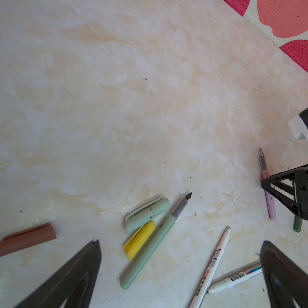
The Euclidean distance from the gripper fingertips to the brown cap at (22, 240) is 144 mm.
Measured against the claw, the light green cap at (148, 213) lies left.
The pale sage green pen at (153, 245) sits 194 mm from the camera.
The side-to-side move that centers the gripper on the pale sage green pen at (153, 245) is 28 mm to the left.
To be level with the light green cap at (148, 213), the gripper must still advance 85 mm.
